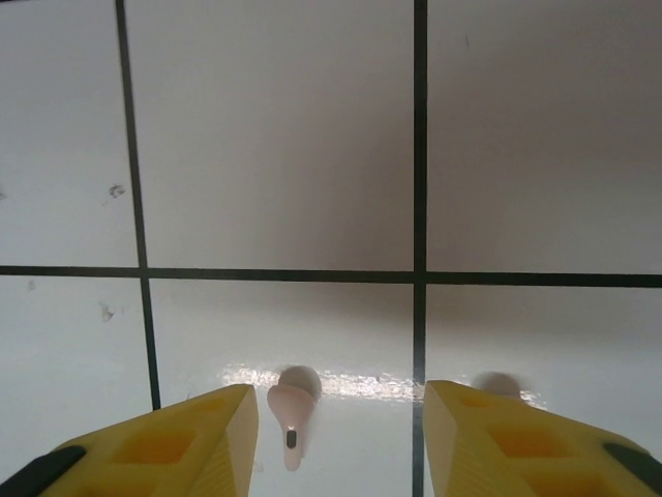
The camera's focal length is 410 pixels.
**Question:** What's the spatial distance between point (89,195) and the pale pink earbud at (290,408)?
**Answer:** The distance is about 4.2 inches.

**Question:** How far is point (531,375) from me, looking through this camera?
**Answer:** Roughly 5.0 inches from the viewpoint.

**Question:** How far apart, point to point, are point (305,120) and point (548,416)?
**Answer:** They're about 4.1 inches apart.

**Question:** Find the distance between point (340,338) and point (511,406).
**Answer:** About 2.8 inches.

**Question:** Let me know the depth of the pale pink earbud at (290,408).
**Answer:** That's 5.7 inches.

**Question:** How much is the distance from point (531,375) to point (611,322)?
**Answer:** Around 1.1 inches.

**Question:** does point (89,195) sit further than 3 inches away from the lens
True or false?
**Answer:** true

